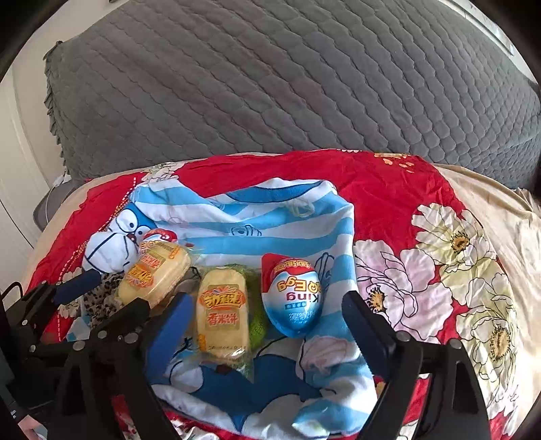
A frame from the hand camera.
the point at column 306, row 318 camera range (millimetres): 145
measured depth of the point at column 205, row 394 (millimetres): 131
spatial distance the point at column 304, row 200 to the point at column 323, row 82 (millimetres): 326
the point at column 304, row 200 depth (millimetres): 197
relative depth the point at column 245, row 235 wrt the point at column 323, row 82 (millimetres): -99
